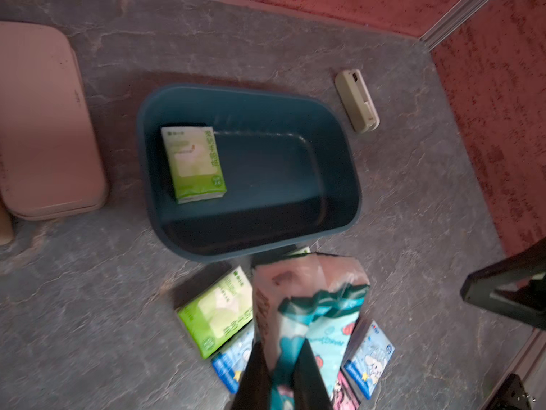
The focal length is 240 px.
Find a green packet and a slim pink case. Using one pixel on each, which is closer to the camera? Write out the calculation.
Green packet: pixel (217, 314), depth ≈ 23.7 cm
Slim pink case: pixel (27, 78), depth ≈ 20.9 cm
Depths: 20.9 < 23.7
Closer to the camera: slim pink case
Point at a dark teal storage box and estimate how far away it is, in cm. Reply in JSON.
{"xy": [291, 200], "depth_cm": 33.4}
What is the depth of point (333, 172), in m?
0.34
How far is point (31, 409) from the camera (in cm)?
18.9
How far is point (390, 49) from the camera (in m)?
0.55
